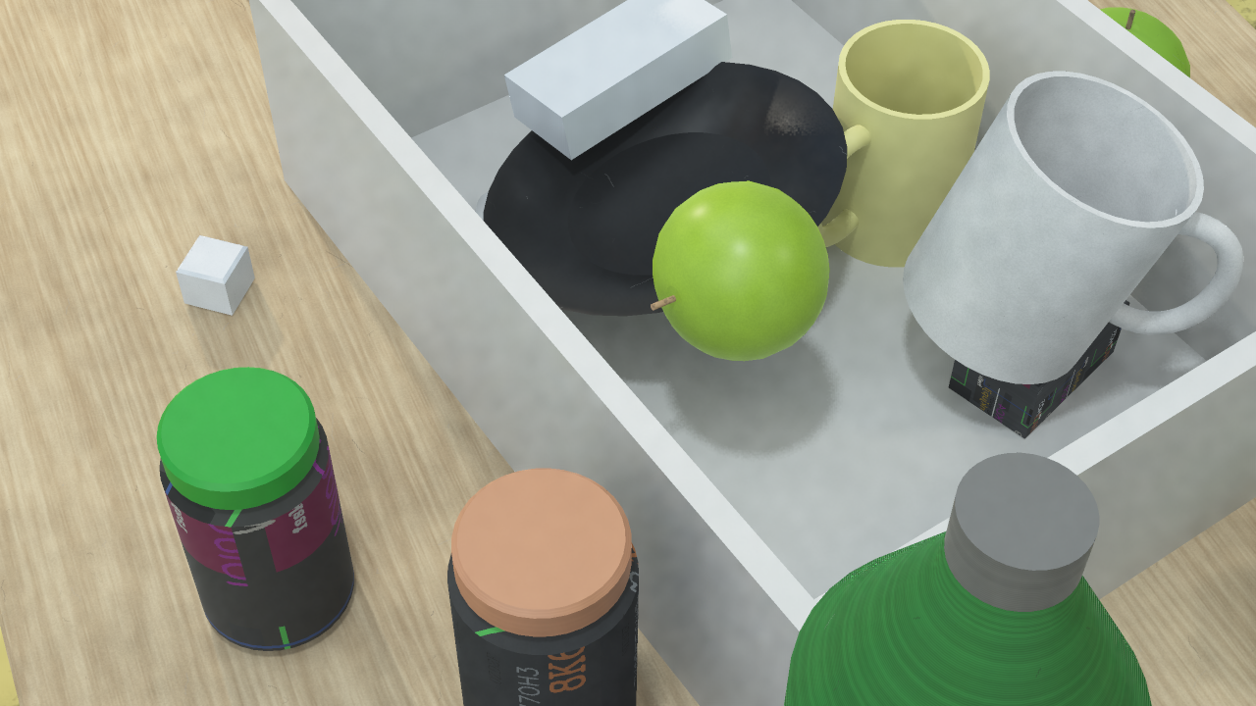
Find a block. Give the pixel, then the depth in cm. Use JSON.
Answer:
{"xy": [616, 70], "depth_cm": 80.0}

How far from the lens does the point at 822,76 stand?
92.3 centimetres

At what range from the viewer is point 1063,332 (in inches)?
27.94

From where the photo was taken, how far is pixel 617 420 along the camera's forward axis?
631 millimetres

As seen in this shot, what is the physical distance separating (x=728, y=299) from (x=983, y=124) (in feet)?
0.862

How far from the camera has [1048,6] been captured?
78.7cm

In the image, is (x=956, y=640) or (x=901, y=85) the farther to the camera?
(x=901, y=85)

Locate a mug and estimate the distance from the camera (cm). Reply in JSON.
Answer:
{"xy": [898, 145], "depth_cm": 77.9}

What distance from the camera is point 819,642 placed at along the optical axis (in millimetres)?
430

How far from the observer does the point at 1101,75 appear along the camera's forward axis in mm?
777

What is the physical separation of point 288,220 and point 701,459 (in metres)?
0.242

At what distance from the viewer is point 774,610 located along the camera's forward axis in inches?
23.03

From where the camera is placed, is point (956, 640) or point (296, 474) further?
point (296, 474)

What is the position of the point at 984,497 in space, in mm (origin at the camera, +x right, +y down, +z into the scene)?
(75, 30, 376)

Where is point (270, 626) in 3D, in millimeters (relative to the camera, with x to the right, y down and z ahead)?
(-137, 105, 685)

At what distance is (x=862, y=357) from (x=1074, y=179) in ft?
0.403

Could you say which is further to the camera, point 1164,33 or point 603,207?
point 1164,33

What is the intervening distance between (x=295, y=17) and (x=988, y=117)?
330mm

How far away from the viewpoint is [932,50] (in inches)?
32.06
